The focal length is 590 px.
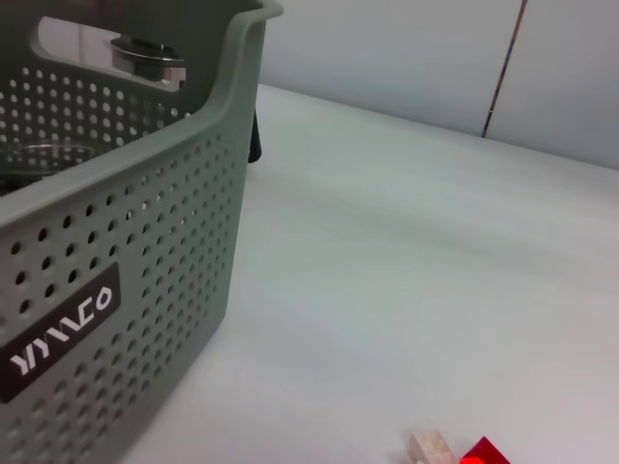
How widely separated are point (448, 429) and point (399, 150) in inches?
17.20

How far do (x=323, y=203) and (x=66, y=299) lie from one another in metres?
0.370

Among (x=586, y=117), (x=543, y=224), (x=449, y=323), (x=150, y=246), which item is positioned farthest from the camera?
(x=586, y=117)

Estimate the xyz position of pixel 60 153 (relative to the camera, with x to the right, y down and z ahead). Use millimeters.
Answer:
(-155, -53, 381)

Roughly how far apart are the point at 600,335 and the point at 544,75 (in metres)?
0.445

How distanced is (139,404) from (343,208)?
1.027ft

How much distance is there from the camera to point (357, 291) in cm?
42.7

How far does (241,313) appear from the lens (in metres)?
0.385

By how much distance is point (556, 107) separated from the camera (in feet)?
2.514

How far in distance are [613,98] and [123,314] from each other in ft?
2.342

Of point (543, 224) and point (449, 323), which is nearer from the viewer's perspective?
point (449, 323)

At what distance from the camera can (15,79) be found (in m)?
0.391

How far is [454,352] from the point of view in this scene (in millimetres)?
380

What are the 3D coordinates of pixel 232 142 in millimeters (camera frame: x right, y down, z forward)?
(-35, -46, 289)

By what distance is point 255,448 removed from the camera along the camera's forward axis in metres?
0.293

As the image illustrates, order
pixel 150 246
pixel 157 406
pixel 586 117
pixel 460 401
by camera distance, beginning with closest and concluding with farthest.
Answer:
pixel 150 246 < pixel 157 406 < pixel 460 401 < pixel 586 117

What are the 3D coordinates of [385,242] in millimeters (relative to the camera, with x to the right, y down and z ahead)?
(69, 5, 498)

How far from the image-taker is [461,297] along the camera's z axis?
0.439m

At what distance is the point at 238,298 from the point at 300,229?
0.382 feet

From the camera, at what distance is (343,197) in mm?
565

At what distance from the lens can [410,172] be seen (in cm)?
64.9

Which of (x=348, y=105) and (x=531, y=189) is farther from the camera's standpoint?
(x=348, y=105)

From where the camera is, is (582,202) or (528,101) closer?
(582,202)
